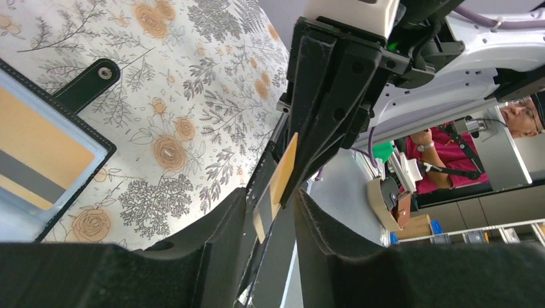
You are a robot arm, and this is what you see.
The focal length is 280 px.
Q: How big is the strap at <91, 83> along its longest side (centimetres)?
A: 5.3 centimetres
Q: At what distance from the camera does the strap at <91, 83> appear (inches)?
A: 9.1 inches
